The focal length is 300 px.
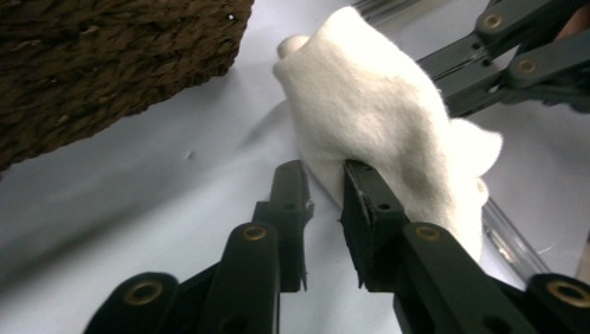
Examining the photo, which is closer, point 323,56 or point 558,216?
point 323,56

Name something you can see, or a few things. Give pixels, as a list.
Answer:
- white sock [376, 118]

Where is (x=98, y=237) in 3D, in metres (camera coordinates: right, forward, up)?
(-0.057, 0.087, -0.021)

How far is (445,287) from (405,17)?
176 millimetres

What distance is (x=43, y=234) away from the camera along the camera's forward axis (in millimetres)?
82

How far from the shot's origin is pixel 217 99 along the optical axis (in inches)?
4.56

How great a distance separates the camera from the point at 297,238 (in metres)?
0.067

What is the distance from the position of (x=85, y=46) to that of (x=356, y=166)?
74 mm

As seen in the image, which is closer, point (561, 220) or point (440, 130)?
point (440, 130)

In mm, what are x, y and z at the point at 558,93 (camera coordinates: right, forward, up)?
(90, 101, 25)

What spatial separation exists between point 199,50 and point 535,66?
110 mm

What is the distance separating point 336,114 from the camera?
86 mm

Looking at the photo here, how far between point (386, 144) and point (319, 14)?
100 millimetres

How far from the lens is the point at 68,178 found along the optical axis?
8.9 cm

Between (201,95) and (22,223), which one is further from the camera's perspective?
(201,95)

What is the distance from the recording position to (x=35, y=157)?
3.41 inches

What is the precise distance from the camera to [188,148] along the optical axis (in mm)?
105

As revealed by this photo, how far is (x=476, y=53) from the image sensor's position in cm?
10.4
